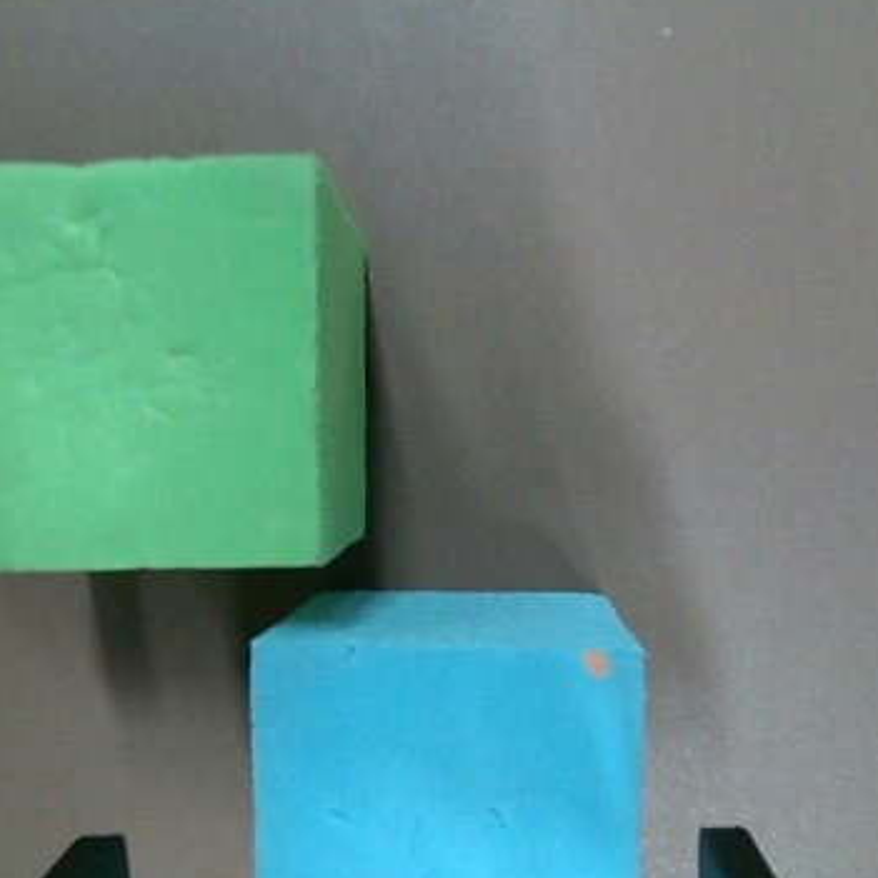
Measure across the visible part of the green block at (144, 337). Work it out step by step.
Actual size: about 6.0 cm
Opposite edges: (142, 161), (148, 568)
Size in the image = sqrt((148 - 142)^2 + (568 - 161)^2) = 407 px
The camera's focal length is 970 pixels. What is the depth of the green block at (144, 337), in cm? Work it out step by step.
Distance = focal length * actual size / size in the image = 970 * 6.0 / 407 = 14.3 cm
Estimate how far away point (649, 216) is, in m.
0.196
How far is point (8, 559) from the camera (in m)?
0.143
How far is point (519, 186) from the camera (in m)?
0.196
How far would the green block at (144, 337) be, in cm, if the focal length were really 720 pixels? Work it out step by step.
Distance = focal length * actual size / size in the image = 720 * 6.0 / 407 = 10.6 cm
